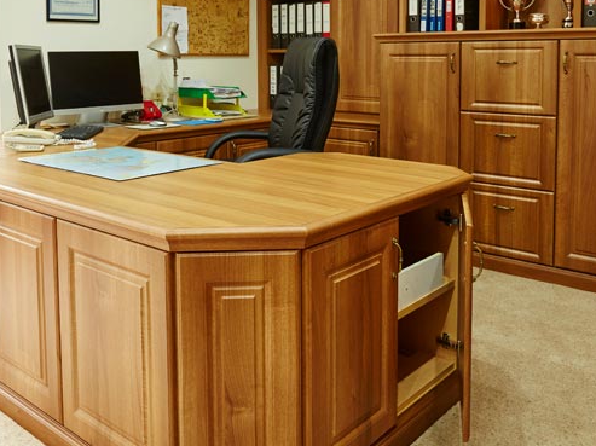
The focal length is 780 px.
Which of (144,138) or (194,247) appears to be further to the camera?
(144,138)

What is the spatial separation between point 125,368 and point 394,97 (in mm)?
2990

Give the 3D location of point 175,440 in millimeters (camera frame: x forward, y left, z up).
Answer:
(1912, 301, -536)

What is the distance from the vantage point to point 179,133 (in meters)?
4.33

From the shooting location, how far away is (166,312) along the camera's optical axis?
6.07 ft

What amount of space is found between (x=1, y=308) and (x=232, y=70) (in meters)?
3.29

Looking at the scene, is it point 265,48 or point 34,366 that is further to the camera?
point 265,48

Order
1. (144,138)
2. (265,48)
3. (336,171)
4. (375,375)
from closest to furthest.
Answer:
(375,375) < (336,171) < (144,138) < (265,48)

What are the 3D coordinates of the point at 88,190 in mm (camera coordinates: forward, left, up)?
(2273, 612, 95)

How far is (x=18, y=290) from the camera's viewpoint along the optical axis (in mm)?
2397

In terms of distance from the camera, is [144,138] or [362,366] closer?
[362,366]

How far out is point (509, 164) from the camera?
419 centimetres

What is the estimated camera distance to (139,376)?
6.47 feet

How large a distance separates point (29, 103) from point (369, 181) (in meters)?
2.08

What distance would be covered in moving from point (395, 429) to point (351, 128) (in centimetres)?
301

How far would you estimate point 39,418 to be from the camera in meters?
2.42

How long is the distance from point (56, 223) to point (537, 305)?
246 cm

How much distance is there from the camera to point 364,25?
16.5 ft

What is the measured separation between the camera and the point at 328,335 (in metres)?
1.97

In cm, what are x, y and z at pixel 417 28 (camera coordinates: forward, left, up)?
(475, -72, 118)

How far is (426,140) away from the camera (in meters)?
4.51

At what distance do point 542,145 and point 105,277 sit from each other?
8.98 feet

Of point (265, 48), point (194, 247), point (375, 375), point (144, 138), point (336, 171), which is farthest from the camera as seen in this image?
point (265, 48)
